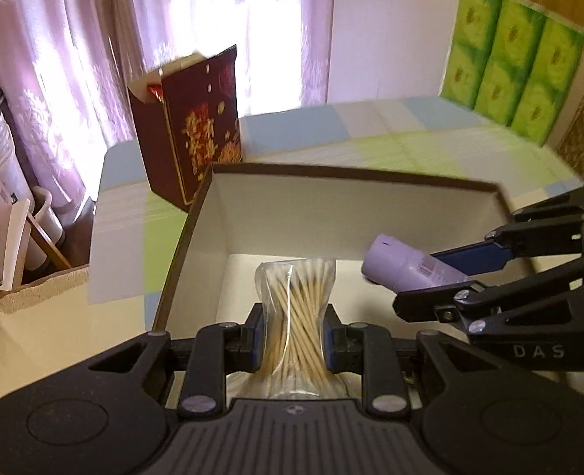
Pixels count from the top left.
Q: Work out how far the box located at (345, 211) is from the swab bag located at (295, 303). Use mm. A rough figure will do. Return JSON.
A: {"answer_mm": 147}
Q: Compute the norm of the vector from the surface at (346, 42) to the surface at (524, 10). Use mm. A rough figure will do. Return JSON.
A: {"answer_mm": 882}
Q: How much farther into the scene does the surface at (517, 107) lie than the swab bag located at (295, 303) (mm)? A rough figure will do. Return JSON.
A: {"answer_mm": 339}
